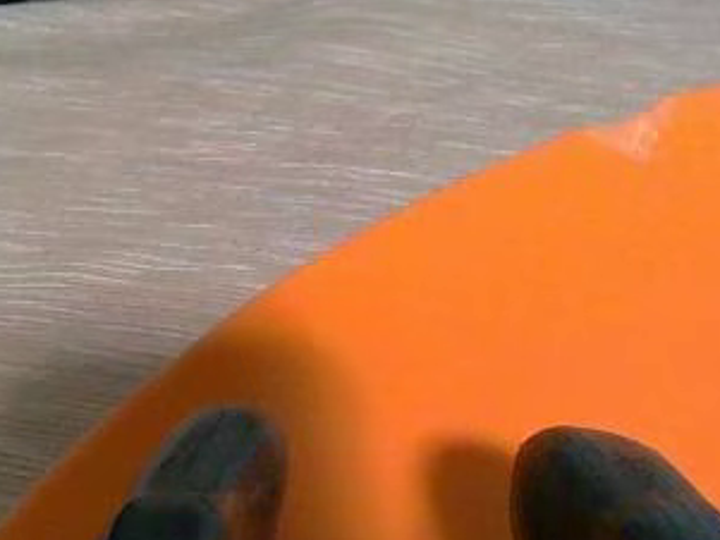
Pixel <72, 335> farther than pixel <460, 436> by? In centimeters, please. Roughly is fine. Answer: 4
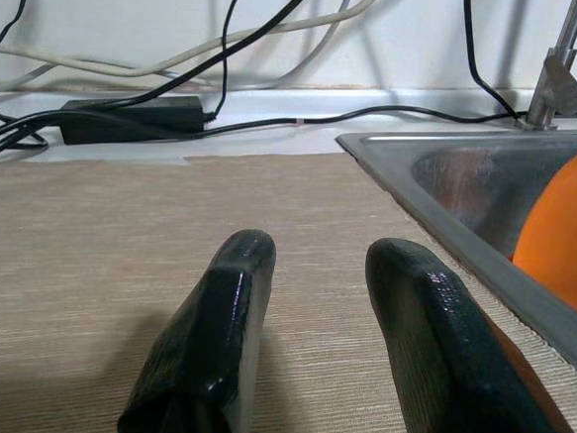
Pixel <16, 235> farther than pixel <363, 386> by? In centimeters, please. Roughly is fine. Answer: 9
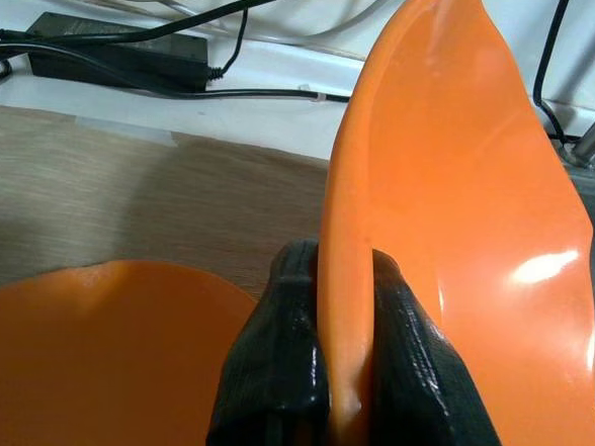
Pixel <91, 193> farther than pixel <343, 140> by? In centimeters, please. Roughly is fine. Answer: 16
